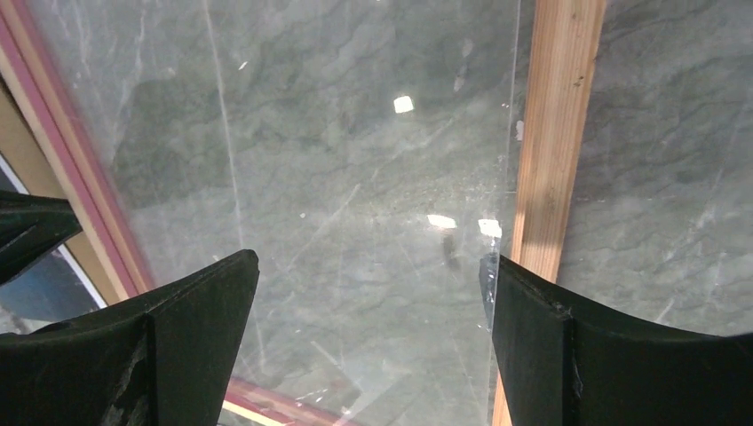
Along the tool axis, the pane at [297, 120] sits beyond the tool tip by 8.0 centimeters.
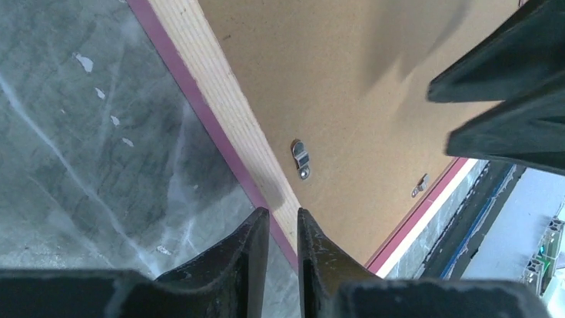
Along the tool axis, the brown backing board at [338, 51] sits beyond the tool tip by 7.6 centimeters.
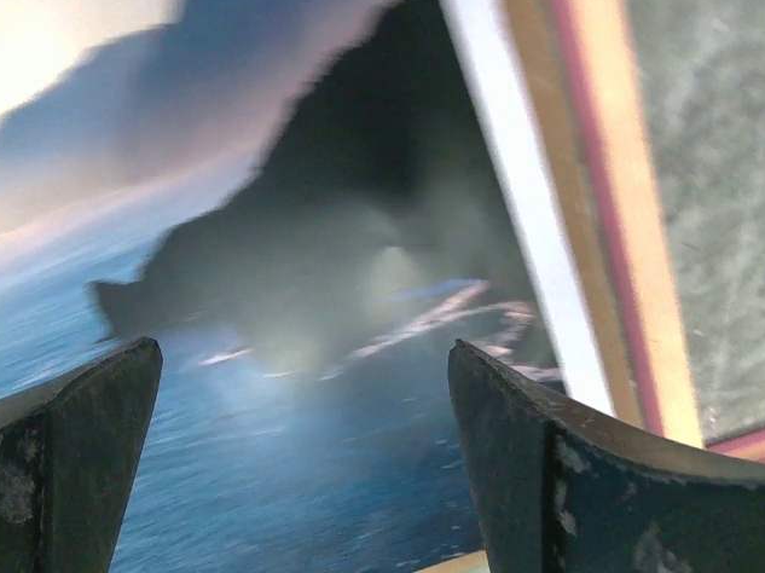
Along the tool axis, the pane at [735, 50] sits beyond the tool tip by 10.7 centimeters.
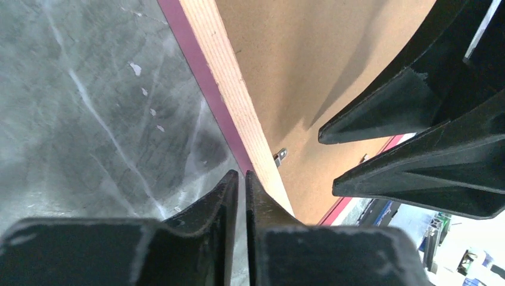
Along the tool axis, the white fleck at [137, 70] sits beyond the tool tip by 1.6 centimeters.
